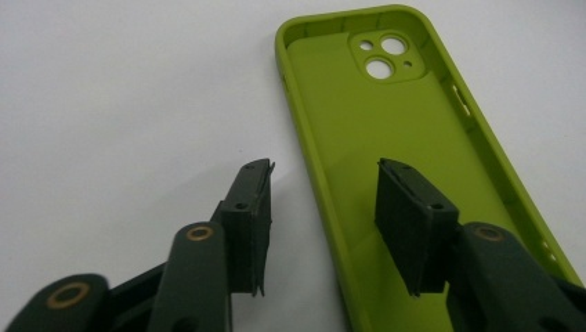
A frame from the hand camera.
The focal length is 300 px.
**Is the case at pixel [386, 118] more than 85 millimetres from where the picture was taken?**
Yes.

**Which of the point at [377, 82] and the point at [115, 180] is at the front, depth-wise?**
point at [115, 180]

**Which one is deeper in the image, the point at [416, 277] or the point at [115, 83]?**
point at [115, 83]

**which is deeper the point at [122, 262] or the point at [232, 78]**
point at [232, 78]

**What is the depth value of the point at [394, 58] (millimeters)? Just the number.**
146

